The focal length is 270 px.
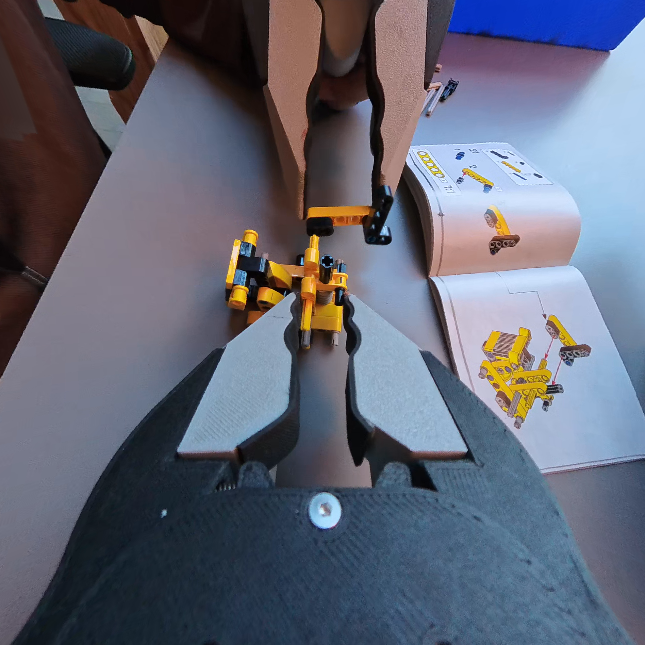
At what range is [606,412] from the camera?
0.508 ft

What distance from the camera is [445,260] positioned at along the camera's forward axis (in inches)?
6.93

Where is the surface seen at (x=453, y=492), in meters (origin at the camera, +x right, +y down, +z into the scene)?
(0.027, 0.035, 0.056)

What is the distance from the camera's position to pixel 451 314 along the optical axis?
167 mm

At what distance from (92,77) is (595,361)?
550 millimetres

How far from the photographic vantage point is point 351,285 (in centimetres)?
17.8

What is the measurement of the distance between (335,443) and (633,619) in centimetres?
15.4

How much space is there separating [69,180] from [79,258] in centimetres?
9.1

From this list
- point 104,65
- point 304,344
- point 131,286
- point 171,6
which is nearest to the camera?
point 304,344

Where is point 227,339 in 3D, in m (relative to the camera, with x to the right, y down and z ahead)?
(-0.056, 0.010, 0.161)

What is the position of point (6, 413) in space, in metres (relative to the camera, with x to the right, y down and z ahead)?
(-0.162, 0.047, 0.142)

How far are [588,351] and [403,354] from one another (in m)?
0.152

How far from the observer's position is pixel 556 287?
0.583 ft

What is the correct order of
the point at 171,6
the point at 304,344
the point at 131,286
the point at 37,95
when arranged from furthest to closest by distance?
the point at 171,6 > the point at 37,95 > the point at 131,286 > the point at 304,344

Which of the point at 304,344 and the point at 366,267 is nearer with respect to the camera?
the point at 304,344

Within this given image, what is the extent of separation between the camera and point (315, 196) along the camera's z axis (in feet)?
0.660

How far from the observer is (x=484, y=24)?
270mm

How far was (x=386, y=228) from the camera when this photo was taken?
15.2 cm

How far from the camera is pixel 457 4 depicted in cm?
25.8

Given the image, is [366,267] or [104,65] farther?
[104,65]

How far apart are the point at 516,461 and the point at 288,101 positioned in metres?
0.171

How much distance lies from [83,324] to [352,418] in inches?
6.76

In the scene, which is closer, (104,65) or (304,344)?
(304,344)
